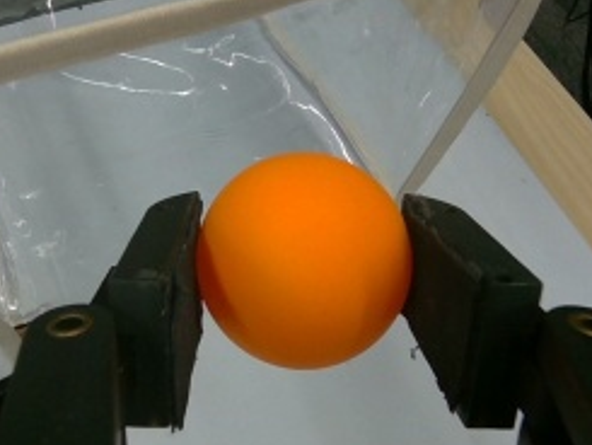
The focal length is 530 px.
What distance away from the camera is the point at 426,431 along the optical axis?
296 mm

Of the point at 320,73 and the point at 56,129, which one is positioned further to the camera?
the point at 320,73

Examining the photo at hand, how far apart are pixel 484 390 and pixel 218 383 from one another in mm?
232

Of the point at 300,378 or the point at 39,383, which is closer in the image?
the point at 39,383

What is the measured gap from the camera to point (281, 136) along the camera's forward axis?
14.18 inches

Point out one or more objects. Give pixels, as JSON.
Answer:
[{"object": "ball", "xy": [305, 262]}]

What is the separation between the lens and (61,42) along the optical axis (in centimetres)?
10.9

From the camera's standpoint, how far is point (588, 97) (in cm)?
130.9

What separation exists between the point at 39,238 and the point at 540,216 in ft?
1.06

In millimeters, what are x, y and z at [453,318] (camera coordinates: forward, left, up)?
(78, -23, -14)

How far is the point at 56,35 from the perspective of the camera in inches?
4.25

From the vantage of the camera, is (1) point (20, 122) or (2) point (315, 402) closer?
(2) point (315, 402)

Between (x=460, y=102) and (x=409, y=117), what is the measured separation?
0.417 feet

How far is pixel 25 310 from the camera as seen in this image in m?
0.28

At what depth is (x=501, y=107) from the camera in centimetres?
42.5

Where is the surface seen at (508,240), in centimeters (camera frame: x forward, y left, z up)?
(35.4, -13.8, -1.2)

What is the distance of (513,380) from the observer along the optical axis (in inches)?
2.98

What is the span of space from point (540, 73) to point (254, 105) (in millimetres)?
253
